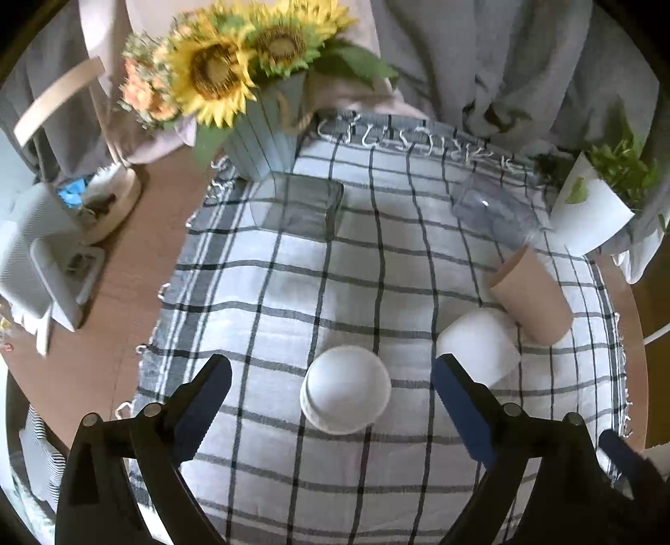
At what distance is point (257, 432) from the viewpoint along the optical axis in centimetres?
19.8

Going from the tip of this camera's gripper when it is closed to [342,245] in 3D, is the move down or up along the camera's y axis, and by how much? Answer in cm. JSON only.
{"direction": "up", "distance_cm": 8.0}

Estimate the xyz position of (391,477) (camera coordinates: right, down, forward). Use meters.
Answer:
(0.053, 0.173, 0.178)

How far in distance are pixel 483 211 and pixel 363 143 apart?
23.0 cm

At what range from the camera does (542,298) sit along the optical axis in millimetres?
201

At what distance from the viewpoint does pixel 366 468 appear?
0.604ft

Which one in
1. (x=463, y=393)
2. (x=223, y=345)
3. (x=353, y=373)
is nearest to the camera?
(x=463, y=393)

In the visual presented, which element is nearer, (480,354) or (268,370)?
(480,354)

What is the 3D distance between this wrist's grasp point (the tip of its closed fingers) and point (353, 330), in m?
0.117

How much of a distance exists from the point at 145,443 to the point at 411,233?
0.316 m

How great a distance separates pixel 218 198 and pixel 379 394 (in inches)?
13.03

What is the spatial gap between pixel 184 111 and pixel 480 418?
28.8 cm

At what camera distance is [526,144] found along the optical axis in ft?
1.064

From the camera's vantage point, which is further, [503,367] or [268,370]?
[268,370]

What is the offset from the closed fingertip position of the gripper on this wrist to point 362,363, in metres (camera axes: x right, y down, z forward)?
(0.018, 0.012, 0.016)

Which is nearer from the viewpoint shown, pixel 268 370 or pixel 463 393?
pixel 463 393

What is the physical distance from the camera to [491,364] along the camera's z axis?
0.169 m

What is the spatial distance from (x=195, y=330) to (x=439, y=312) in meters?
0.258

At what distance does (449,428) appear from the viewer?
0.649 feet

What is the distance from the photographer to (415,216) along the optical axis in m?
0.317

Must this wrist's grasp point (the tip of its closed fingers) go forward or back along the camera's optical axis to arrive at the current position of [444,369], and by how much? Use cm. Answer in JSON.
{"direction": "back", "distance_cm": 3.3}

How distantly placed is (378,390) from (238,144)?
31.1cm

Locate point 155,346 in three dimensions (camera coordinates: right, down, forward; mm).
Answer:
(-194, 69, 230)

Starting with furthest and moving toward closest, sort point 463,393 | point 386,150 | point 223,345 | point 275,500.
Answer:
1. point 386,150
2. point 223,345
3. point 275,500
4. point 463,393

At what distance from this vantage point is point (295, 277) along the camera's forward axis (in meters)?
0.272

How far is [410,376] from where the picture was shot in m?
0.224

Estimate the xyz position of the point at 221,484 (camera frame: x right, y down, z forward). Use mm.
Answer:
(-103, 187, 169)
